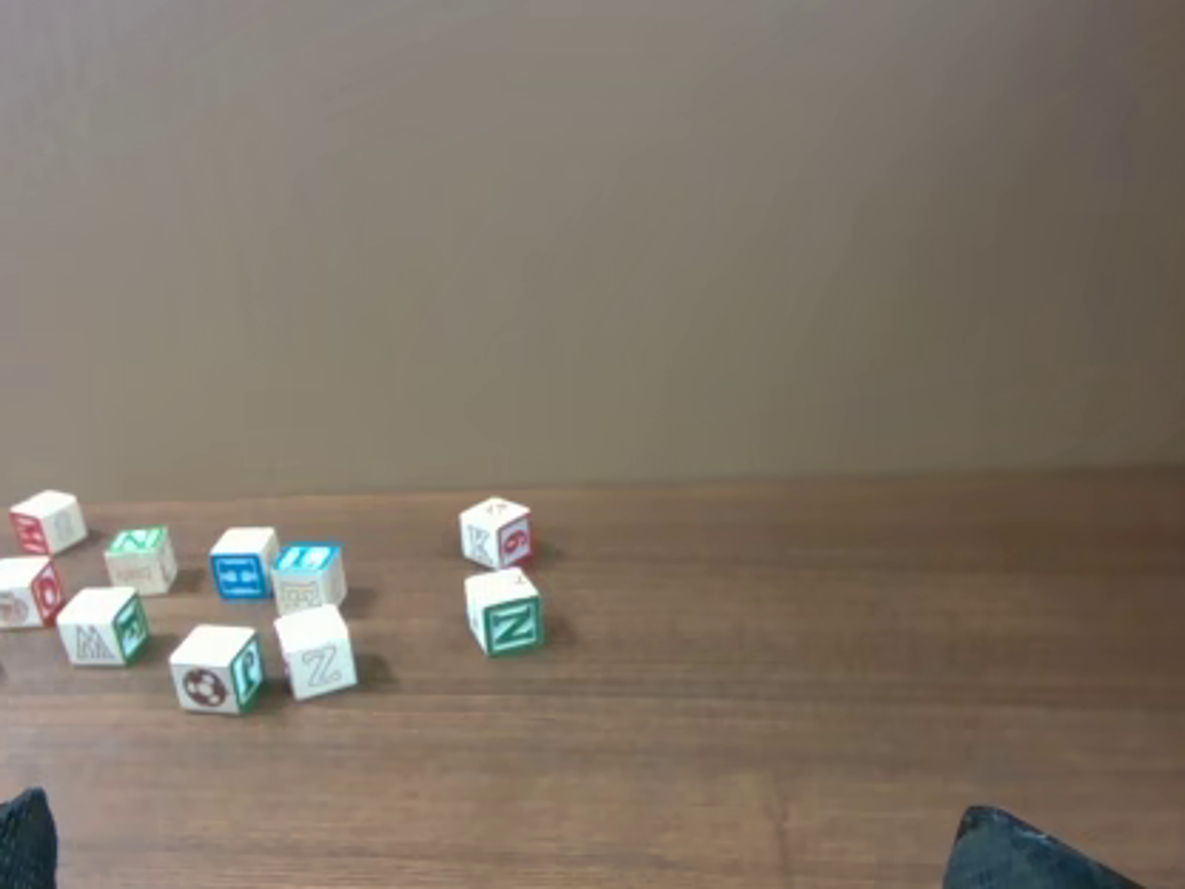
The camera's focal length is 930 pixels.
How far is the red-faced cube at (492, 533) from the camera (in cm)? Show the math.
True size ≈ 4.1 cm
Endpoints: (461, 537), (532, 530)
Size in pixels = √((532 − 461)² + (537 − 530)²) = 71 px
Depth = focal length × true size / size in pixels = 930 × 4.1 / 71 = 53.7 cm
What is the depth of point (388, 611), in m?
0.500
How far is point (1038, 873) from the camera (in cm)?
8.0
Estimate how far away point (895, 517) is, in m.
0.555
